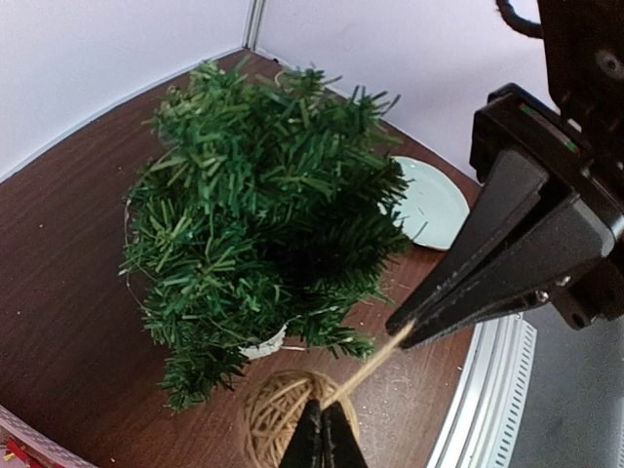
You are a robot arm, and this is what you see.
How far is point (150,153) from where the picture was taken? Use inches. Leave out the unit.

17.4

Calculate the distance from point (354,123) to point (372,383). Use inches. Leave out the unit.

12.1

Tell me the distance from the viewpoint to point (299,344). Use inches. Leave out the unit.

14.0

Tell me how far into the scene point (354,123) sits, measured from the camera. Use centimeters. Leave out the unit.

13.8

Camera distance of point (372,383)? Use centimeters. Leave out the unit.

35.2

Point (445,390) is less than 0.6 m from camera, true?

yep

